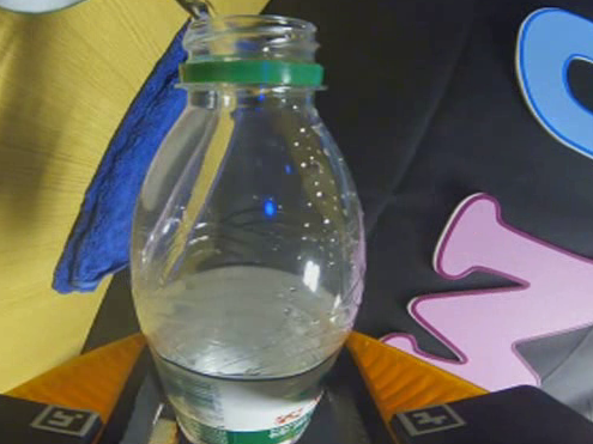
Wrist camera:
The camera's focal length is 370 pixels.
Which is the more faraway one, the spot at x=185, y=224 or the spot at x=389, y=295?
A) the spot at x=185, y=224 B) the spot at x=389, y=295
=> B
Please report the distance between the lens and the spot at x=337, y=227.
A) 6 inches B) 4 inches
=> B
Tell me the distance between the spot at x=389, y=295 and the spot at x=270, y=220.
A) 9 inches B) 26 inches C) 15 inches
=> C
How much distance lies between the spot at x=243, y=309 and the spot at x=185, y=224, point to point?
A) 2 inches B) 1 inch
=> B
Determine whether the spot at x=268, y=42 is positioned at a distance of less than 7 inches from the camera.
A) No B) Yes
=> B
